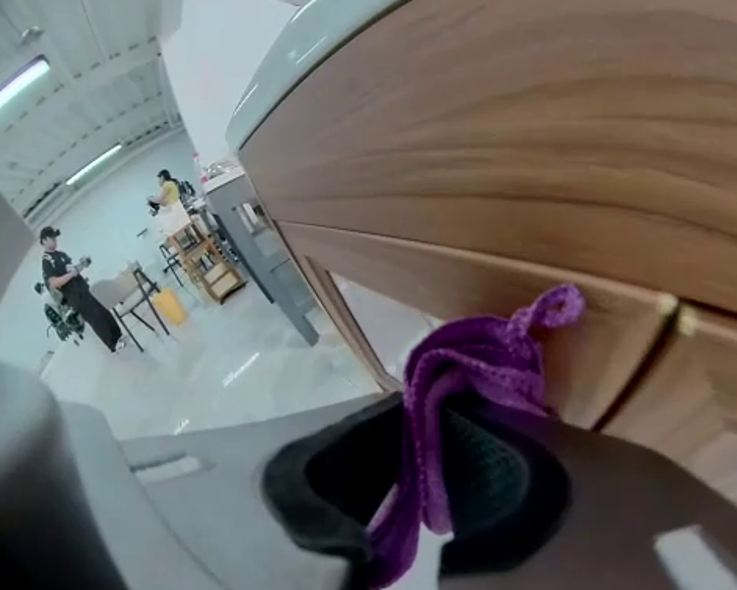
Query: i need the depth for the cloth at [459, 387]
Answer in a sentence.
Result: Along the camera's viewing axis, the cloth at [459, 387] is 95 mm out.
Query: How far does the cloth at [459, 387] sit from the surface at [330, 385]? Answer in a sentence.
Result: As the crow flies, the surface at [330, 385] to the cloth at [459, 387] is 923 mm.
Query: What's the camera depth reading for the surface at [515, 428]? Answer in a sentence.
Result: The distance from the camera to the surface at [515, 428] comes out to 66 mm.
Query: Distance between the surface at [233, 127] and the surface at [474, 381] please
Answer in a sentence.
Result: A string stretched from the surface at [233, 127] to the surface at [474, 381] would measure 268 mm.
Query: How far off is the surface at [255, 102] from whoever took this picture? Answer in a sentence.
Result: The estimated depth of the surface at [255, 102] from the camera is 124 mm.
